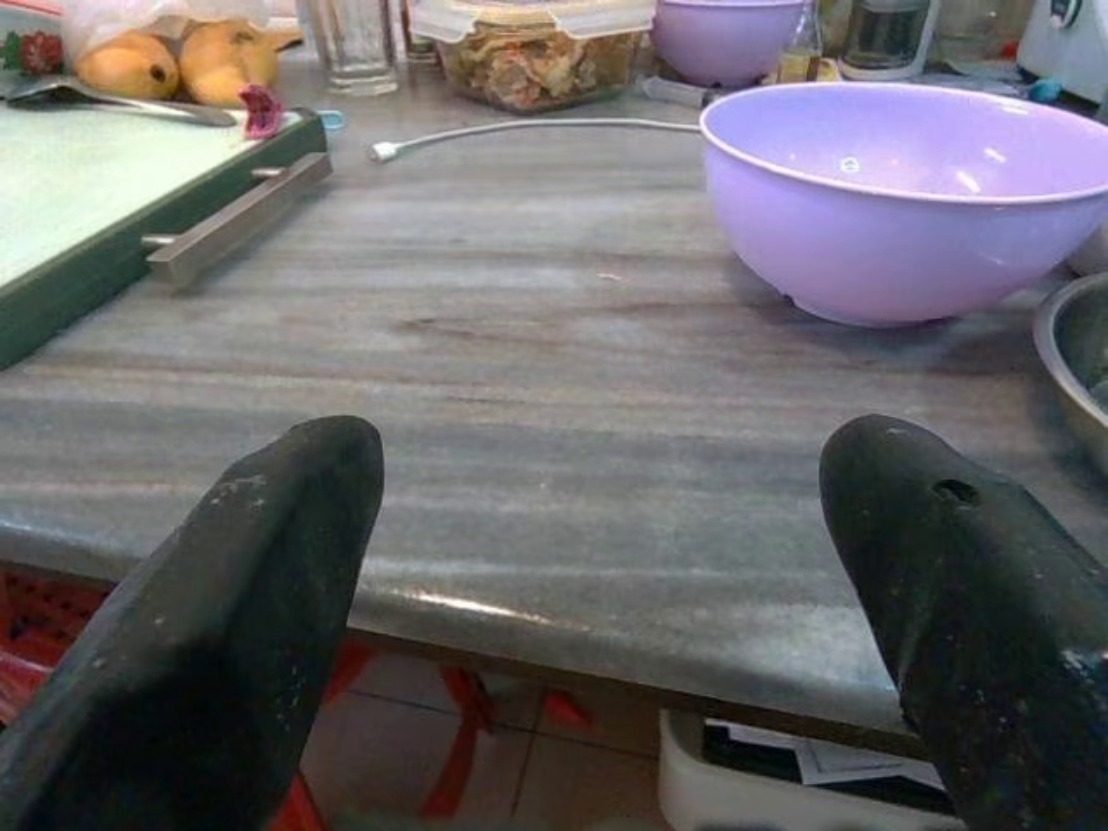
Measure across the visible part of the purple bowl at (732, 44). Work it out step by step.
Physical size ≈ 10.1 cm
Edge pixels: (655, 44), (786, 44)
Apparent size = 786 - 655 = 131 px
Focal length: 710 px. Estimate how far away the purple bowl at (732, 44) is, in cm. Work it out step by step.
Depth = focal length · physical size / apparent size = 710 · 10.1 / 131 = 54.7 cm
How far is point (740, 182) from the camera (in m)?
0.228
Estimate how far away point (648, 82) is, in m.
0.532
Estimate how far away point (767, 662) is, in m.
0.154
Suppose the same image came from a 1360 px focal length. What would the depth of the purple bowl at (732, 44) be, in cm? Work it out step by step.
Depth = focal length · physical size / apparent size = 1360 · 10.1 / 131 = 104.9 cm
